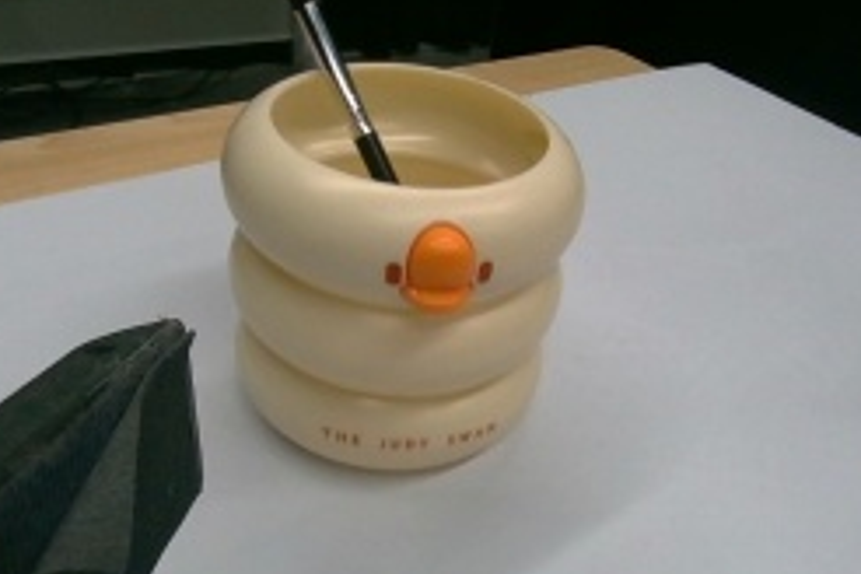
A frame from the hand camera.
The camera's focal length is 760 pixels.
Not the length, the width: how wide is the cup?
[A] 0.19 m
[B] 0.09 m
B

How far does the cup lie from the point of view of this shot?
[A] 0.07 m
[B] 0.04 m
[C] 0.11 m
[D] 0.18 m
D

